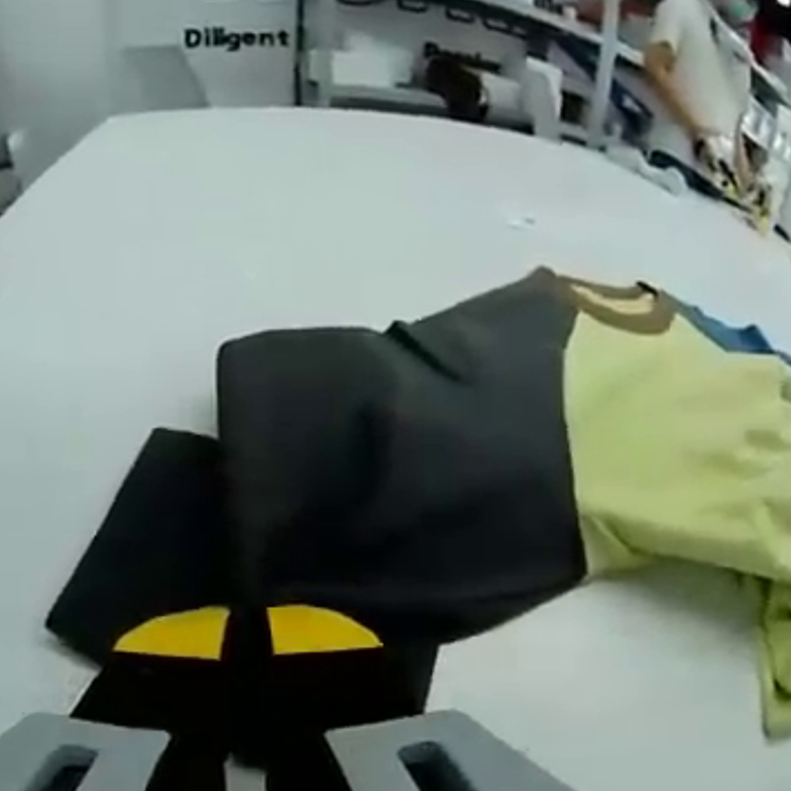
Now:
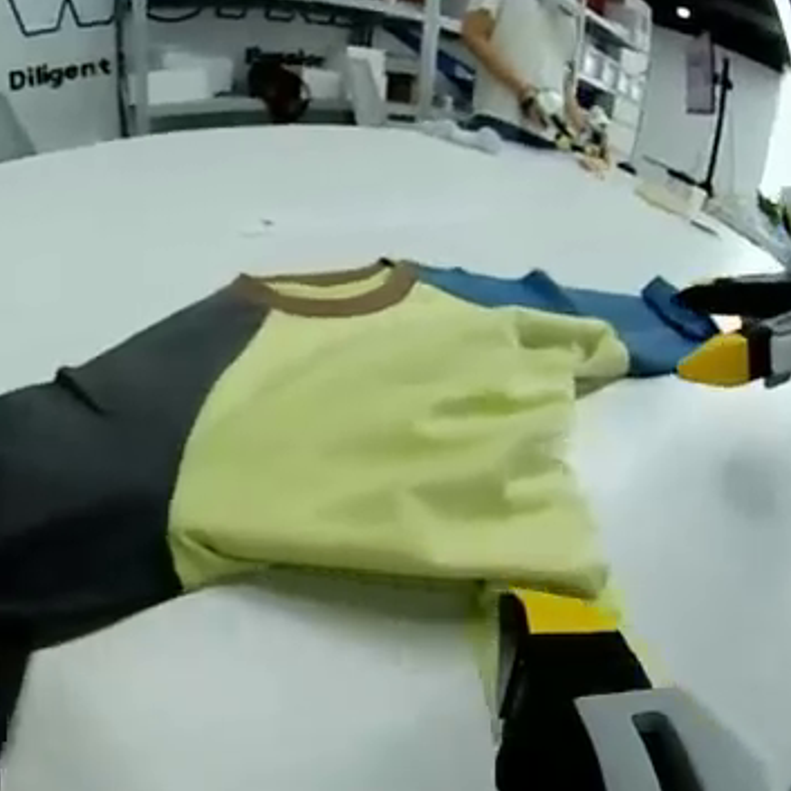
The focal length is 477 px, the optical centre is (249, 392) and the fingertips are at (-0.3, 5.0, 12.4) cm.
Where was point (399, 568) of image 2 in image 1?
[756, 568]
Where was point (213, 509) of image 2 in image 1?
[614, 496]
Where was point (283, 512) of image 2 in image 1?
[671, 506]
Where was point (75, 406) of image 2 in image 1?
[427, 369]
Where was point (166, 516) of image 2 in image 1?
[573, 497]
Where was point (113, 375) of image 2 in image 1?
[459, 342]
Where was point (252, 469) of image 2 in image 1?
[632, 460]
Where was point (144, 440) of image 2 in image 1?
[530, 414]
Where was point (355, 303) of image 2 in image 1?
[637, 321]
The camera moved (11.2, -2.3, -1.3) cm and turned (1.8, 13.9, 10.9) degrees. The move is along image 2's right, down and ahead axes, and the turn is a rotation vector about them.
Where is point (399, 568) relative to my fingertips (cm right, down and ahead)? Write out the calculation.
Match in image 1: (756, 568)
Lens distortion: too large to triangulate
Depth ≈ 13.4 cm
Right of the camera ≈ 4.6 cm
Down from the camera ≈ 5.4 cm
Offset = (right, down, depth) - fingertips = (4.6, 5.4, 13.4) - (-0.3, 5.0, 12.4) = (4.9, 0.4, 1.0) cm
Is that point where the fingertips would close? maybe
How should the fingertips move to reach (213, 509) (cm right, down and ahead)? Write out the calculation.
Match in image 1: (614, 496)
Lens distortion: too large to triangulate
Depth ≈ 16.6 cm
Right of the camera = (x - centre x) · depth / focal length = (213 - 249) · 16.6 / 477 = -1.3 cm
Down from the camera = (y - centre y) · depth / focal length = (509 - 392) · 16.6 / 477 = 4.1 cm
Offset = (right, down, depth) - fingertips = (-1.3, 4.1, 16.6) - (-0.3, 5.0, 12.4) = (-1.0, -0.9, 4.2) cm
Is that point where the fingertips would close? no
